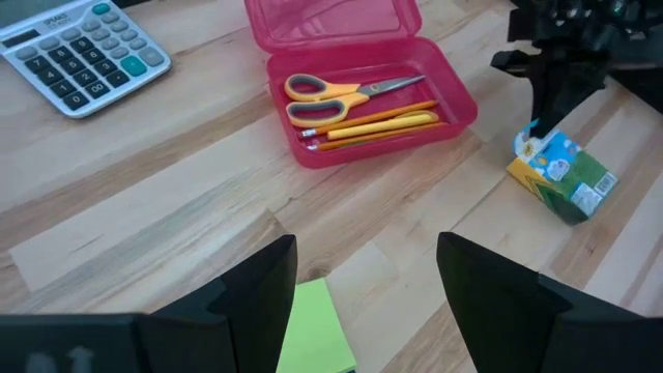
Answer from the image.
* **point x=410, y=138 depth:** 36.4 centimeters
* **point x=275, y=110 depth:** 38.2 centimeters
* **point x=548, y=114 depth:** 36.3 centimeters
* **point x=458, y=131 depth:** 38.8 centimeters
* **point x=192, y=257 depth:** 29.3 centimeters
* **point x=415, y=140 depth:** 37.6 centimeters
